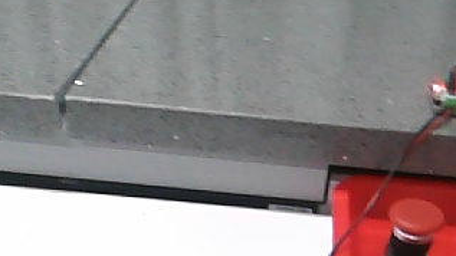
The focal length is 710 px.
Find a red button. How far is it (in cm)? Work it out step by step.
Pixel: (417, 217)
Edges: (390, 217), (443, 217)
Size in the image = 443 - 390 = 53 px
True size: about 3.6 cm
Depth = focal length * true size / size in the image = 710 * 3.6 / 53 = 48.2 cm
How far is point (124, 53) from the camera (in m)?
0.639
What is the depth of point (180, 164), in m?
0.605
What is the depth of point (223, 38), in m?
0.687
